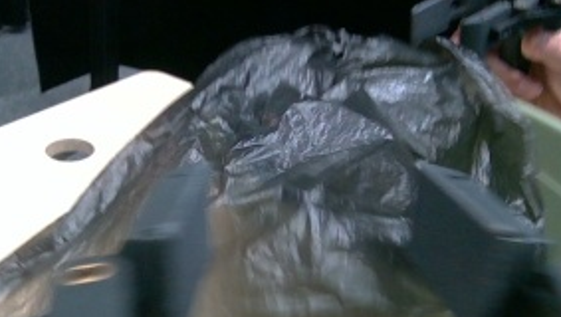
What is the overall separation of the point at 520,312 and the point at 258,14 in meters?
1.462

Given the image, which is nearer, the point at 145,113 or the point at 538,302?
the point at 538,302

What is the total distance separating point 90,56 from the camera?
162.6 cm

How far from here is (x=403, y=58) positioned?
0.581ft

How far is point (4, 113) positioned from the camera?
1.676m

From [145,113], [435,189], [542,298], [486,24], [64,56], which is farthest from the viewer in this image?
[64,56]

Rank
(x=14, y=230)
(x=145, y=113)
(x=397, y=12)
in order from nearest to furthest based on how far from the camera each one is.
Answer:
1. (x=14, y=230)
2. (x=145, y=113)
3. (x=397, y=12)

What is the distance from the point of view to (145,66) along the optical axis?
1.692 m

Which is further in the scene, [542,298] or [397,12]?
[397,12]

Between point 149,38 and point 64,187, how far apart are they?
1.347 metres

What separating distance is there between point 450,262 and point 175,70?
5.498 feet

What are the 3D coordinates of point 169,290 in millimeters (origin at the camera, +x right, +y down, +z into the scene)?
(-18, 21, 69)

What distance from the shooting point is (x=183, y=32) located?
1.573 m

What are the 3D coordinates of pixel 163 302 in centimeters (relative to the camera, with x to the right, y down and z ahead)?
(-1.9, 2.3, 6.9)

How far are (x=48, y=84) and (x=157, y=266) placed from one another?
1694 millimetres

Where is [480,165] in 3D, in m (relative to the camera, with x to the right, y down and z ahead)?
(0.065, 0.002, 0.141)

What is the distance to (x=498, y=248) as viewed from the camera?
0.068 meters

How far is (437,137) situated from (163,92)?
532 mm

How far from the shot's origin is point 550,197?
246mm

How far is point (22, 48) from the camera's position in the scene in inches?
86.04

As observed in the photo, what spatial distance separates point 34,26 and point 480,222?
1631mm

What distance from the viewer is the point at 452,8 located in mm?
306

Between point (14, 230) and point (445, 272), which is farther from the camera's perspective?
point (14, 230)
